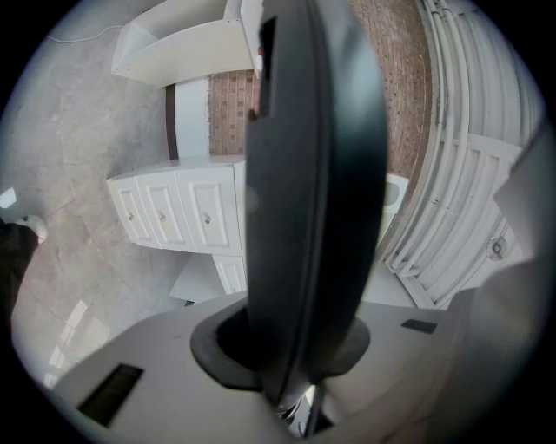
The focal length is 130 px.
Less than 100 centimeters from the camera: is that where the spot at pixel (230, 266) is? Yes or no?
yes
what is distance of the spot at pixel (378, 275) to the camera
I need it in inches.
55.8 inches
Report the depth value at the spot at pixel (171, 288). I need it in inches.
36.9 inches
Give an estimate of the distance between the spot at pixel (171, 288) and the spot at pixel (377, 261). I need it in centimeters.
254.4 centimeters
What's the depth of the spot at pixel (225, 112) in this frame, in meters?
0.756 meters
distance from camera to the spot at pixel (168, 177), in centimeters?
38.0 centimeters
